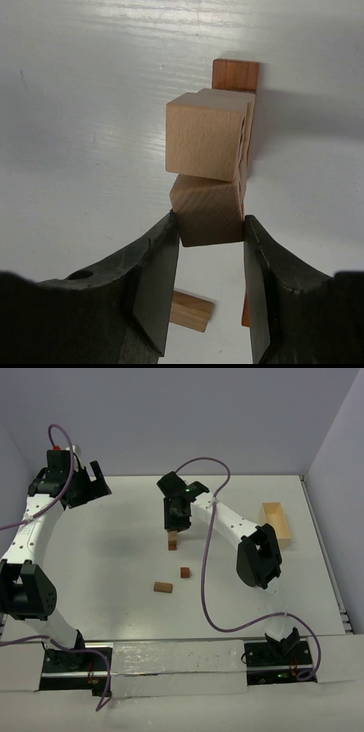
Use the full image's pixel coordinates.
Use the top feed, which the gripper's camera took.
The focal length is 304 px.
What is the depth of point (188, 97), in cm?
13.2
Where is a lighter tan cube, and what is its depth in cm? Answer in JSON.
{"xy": [205, 141], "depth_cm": 12.2}
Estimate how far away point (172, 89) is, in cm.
22.1
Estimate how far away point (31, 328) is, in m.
0.041
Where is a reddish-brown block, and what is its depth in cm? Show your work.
Location: (235, 75)
Opposite edges: (212, 73), (258, 77)
Size in the image = sqrt((258 - 212)^2 + (77 - 73)^2) = 46 px
Actual size ≈ 3.0 cm
Depth = focal length * actual size / size in the image = 304 * 3.0 / 46 = 19.8 cm
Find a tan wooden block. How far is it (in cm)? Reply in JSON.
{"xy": [210, 212], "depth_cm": 13.6}
